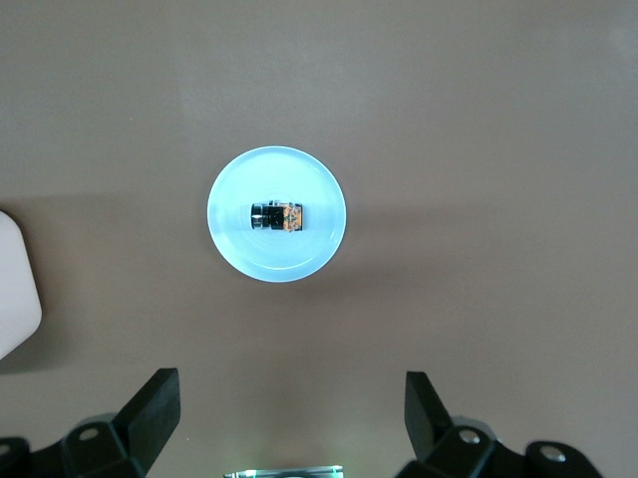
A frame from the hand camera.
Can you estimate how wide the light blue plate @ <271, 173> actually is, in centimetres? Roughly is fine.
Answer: ~18 centimetres.
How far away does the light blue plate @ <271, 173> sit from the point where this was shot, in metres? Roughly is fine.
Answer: ~0.52 metres.
